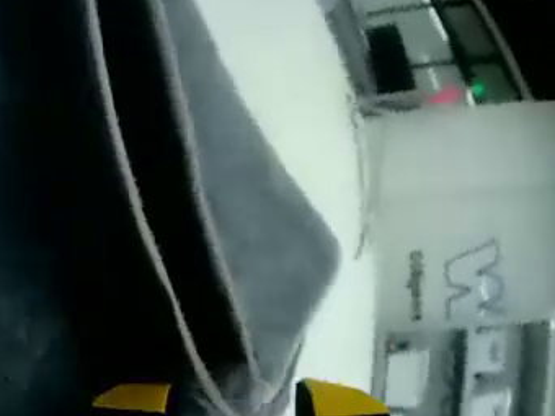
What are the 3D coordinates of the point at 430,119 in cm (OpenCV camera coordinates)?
(138.1, -78.3, 282.2)

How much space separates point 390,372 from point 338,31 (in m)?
2.405

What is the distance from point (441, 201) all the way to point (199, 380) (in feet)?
9.786

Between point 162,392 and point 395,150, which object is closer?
point 162,392

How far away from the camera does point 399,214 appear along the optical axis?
2.838 metres

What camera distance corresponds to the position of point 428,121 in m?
2.826

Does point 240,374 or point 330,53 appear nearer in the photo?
point 240,374

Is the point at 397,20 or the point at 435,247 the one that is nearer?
the point at 435,247

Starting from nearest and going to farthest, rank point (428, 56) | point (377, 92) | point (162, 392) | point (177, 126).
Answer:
point (162, 392)
point (177, 126)
point (377, 92)
point (428, 56)

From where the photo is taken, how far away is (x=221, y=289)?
11.3 cm

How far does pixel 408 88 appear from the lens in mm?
3049

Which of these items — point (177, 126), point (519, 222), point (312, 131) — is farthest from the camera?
point (519, 222)

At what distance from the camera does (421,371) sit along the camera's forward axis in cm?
207.2

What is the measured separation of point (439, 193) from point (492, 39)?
7.860ft

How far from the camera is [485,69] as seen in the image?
3318 millimetres

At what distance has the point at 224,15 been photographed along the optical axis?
239 mm

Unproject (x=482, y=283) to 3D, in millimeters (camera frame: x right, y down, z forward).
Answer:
(1718, 587, 2461)

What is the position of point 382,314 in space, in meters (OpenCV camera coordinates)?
(0.889, 0.858, 2.681)

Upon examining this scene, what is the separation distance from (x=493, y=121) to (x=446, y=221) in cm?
101.4

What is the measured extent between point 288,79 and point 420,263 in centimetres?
268.1

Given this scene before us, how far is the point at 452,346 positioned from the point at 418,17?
12.560ft

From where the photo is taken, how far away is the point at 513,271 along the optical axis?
2.368 metres

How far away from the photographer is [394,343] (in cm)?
232.4
